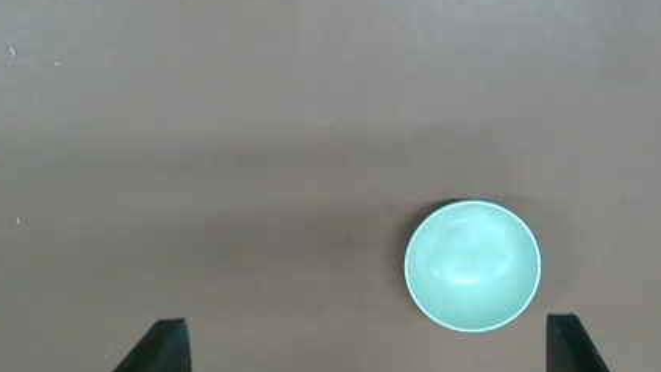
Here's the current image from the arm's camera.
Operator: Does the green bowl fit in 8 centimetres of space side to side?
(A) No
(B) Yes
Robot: (A) No
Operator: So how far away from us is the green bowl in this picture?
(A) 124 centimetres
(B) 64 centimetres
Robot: (B) 64 centimetres
